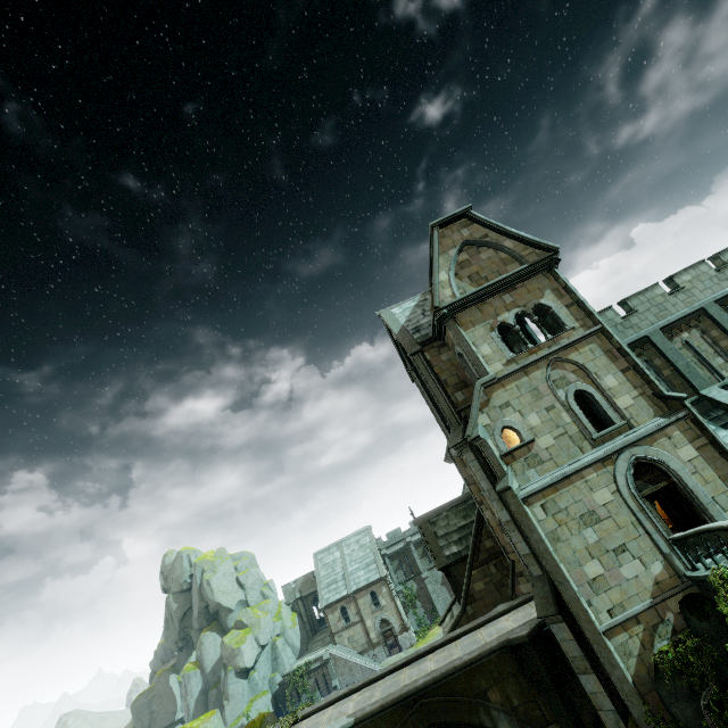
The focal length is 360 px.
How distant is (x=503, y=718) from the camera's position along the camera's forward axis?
1333 centimetres

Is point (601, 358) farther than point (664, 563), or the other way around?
point (601, 358)

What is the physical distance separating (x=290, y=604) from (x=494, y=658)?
42.8 metres

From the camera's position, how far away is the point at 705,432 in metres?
13.7

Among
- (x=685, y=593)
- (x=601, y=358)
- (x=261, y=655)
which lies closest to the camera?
(x=685, y=593)

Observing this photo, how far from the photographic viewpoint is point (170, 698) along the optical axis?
54.4 metres

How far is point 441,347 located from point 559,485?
28.2 feet

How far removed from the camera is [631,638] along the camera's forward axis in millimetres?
11859

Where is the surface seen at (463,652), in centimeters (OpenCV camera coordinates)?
(426, 1235, 1559)

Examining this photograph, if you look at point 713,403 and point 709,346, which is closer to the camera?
point 713,403

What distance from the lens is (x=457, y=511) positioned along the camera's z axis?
24938 millimetres

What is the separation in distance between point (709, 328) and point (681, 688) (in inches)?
610

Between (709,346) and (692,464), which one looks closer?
(692,464)

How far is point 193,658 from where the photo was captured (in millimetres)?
58344

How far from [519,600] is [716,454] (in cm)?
1064

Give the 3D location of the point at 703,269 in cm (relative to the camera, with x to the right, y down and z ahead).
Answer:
(1768, -495, 1895)

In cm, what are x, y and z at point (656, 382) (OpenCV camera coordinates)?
(1191, 76, 1480)

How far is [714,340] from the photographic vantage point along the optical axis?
1766 centimetres

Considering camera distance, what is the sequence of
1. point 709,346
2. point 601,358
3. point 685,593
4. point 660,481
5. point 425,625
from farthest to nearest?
point 425,625, point 709,346, point 601,358, point 660,481, point 685,593

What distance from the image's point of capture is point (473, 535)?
22.5 meters

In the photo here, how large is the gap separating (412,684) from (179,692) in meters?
62.9

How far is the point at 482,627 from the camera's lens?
17.3m

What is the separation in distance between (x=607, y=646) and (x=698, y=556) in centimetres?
408
